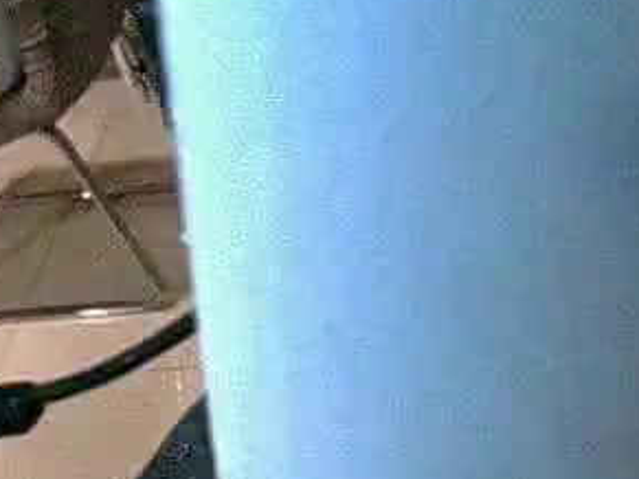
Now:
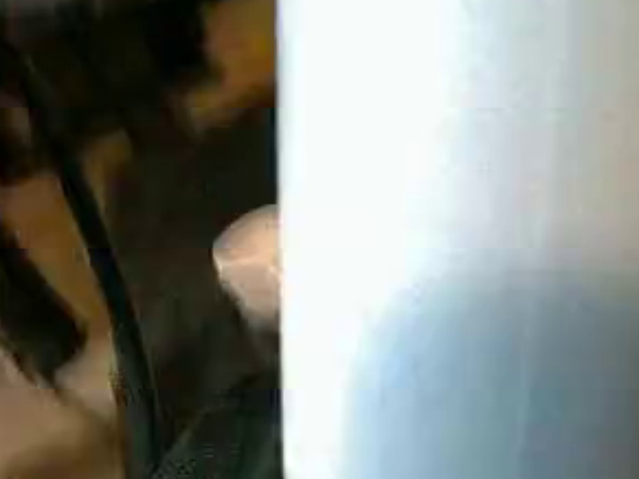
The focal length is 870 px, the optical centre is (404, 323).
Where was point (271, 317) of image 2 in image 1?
hidden
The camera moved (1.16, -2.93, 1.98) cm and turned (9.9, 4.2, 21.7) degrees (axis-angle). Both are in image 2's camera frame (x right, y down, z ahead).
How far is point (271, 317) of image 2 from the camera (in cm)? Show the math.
Match in image 1: hidden, so can't triangulate
Estimated depth ≈ 42.7 cm
